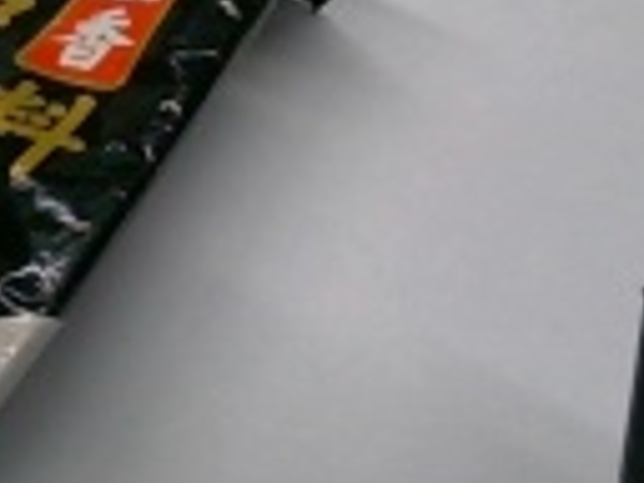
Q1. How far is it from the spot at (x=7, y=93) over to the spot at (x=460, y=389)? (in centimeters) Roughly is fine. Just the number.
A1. 7

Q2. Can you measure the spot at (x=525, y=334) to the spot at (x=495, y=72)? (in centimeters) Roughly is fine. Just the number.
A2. 6

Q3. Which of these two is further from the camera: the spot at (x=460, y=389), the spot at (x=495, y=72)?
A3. spot at (x=495, y=72)

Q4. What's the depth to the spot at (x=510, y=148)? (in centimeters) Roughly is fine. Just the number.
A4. 18

